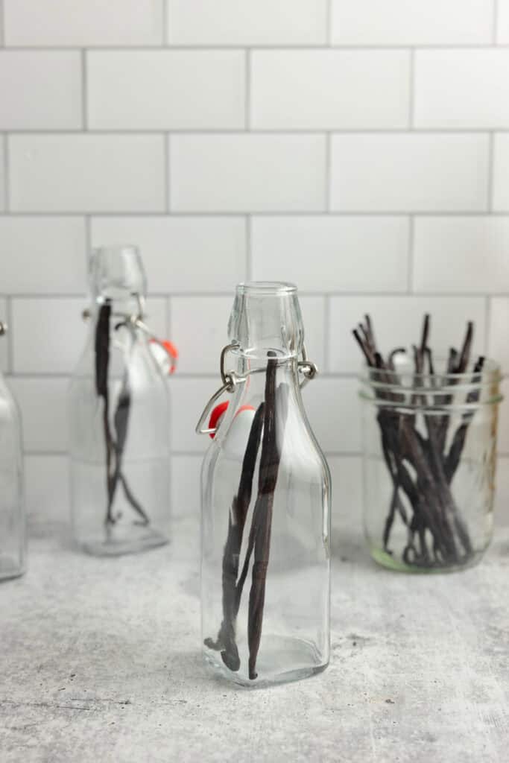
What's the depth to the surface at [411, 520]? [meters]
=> 0.879 m, roughly.
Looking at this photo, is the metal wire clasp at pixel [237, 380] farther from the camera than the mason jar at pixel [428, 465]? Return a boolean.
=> false
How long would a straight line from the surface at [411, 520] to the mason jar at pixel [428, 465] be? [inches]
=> ~1.4 in
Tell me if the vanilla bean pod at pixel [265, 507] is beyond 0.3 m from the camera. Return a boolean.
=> true
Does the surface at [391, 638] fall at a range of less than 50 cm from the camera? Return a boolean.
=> false
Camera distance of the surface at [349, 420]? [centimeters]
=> Roughly 99.5 cm from the viewpoint.
